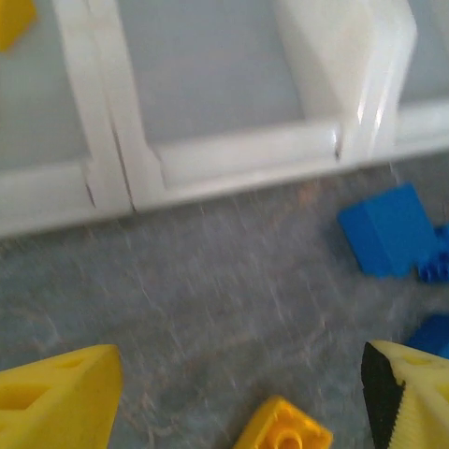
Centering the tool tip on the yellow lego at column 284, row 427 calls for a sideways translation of 2.2 cm to the right.
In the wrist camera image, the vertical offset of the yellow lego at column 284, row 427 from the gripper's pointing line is 8.8 cm down.
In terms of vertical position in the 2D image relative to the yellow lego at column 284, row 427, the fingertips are further up.
